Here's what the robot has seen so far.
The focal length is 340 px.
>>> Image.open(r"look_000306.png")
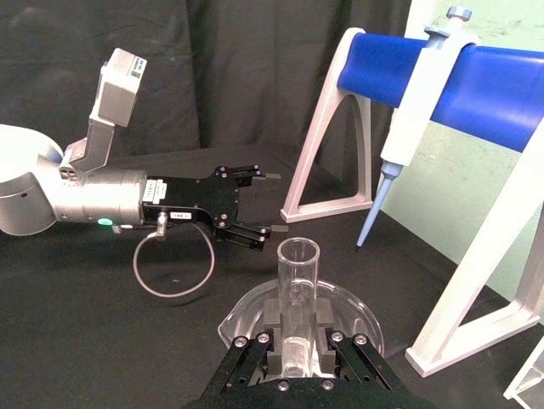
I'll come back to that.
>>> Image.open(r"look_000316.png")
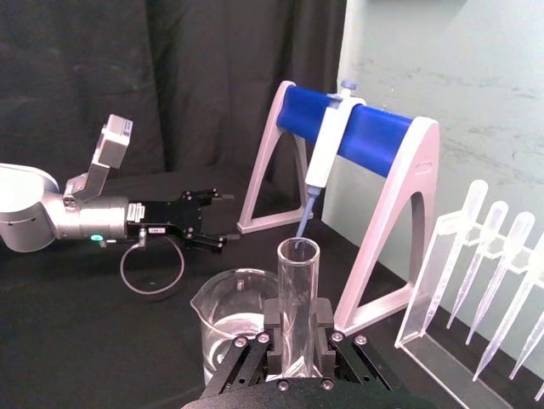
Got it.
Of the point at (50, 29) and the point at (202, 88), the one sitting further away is the point at (202, 88).
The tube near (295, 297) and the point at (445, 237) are 11in apart.
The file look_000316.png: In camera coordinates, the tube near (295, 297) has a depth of 5in.
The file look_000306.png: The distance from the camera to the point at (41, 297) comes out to 14in.
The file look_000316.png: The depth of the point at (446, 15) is 27in.
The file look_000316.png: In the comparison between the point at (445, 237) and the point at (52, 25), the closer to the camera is the point at (445, 237).
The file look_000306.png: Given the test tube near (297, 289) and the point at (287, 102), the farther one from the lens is the point at (287, 102).
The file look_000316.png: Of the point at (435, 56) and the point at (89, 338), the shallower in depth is the point at (89, 338).
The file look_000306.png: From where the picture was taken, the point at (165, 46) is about 25in away.
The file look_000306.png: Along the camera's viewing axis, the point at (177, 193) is 14in out.
